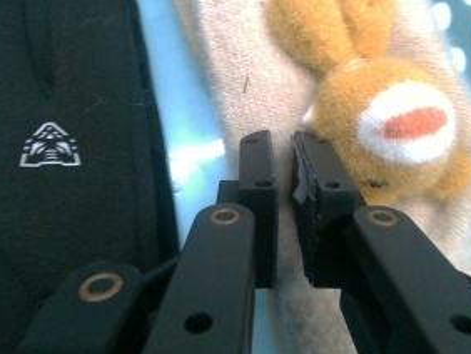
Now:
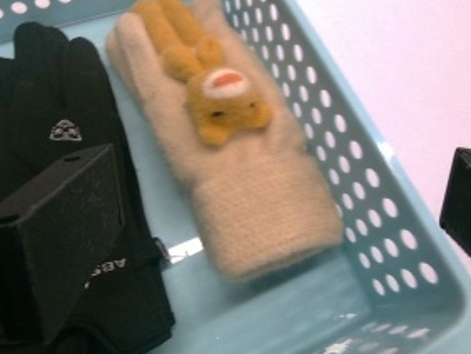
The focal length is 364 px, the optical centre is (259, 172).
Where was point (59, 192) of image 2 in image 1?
on the gripper
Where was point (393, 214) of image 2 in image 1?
out of view
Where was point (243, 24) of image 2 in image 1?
out of view
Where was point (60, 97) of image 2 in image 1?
[45, 70]
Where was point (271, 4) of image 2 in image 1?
out of view
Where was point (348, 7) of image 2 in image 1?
out of view
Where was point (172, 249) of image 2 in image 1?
hidden
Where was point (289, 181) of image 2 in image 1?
out of view
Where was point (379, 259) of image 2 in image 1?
out of view
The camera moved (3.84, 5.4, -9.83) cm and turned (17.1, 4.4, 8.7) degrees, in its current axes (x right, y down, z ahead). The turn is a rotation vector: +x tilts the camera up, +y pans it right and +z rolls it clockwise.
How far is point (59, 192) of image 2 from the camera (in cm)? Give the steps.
In image 1: it moves with the camera, so can't triangulate
Depth by eye ≈ 7.2 cm
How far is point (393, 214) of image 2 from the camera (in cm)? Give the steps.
In image 1: out of view, so can't triangulate
Depth by eye ≈ 15.6 cm
